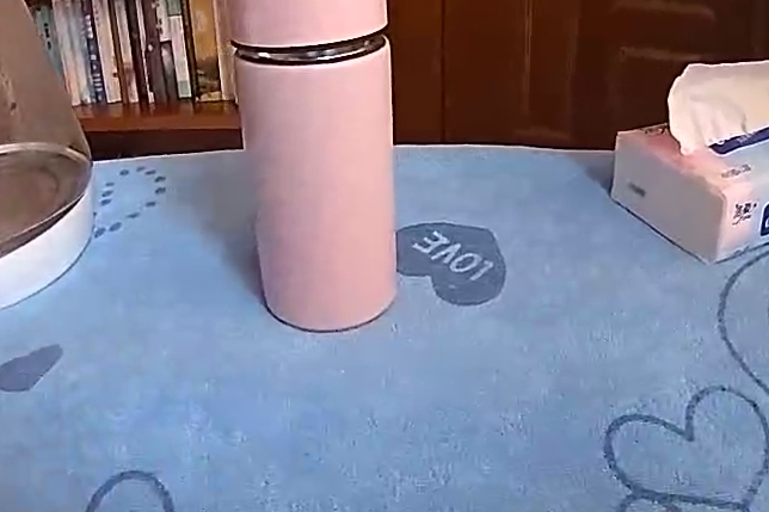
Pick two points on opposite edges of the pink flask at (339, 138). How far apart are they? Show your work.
True span ≈ 6.3 cm
Edge pixels: (242, 146), (393, 134)
Apparent span = √((393 - 242)² + (146 - 134)²) = 151 px
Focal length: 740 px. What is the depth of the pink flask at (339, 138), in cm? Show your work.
Distance from the camera = focal length × true span / apparent span = 740 × 6.3 / 151 = 30.9 cm
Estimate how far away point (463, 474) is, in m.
0.261
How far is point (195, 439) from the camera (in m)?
0.276
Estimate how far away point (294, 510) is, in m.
0.249
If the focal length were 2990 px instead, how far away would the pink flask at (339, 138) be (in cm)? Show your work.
Distance from the camera = focal length × true span / apparent span = 2990 × 6.3 / 151 = 124.7 cm
